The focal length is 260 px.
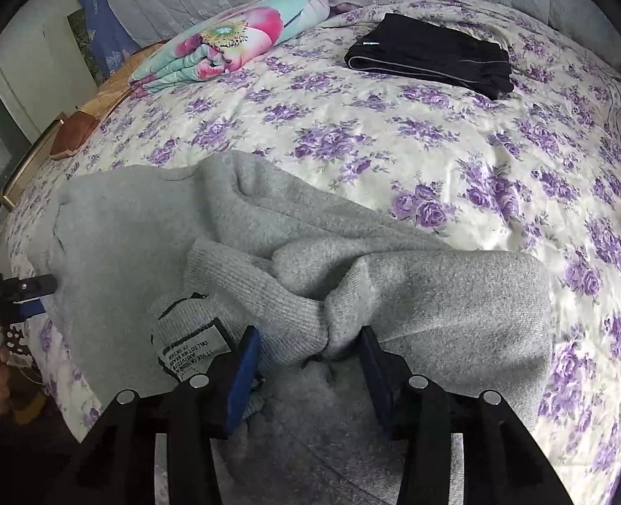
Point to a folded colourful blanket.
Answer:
[229, 39]

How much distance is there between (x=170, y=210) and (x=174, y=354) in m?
0.120

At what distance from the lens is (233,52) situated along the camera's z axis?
0.351m

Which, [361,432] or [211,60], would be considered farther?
[211,60]

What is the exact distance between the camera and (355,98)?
0.898ft

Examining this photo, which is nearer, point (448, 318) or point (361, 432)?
point (361, 432)

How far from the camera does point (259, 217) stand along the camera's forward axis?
160mm

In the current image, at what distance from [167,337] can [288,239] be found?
0.288 feet

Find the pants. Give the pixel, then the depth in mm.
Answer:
(267, 250), 149 mm

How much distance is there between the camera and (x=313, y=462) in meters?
0.082

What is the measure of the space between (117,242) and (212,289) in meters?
0.128

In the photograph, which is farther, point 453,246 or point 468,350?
point 453,246

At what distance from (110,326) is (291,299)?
0.484ft

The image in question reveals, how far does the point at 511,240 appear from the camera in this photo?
15.3cm

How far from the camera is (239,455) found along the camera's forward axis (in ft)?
0.288

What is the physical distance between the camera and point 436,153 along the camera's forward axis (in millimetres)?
200

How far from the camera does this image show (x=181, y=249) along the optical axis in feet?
0.554

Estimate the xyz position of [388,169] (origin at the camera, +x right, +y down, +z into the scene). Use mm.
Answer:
(63, -68, 197)

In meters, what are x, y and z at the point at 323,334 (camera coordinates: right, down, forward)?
(0.006, 0.037, 0.114)
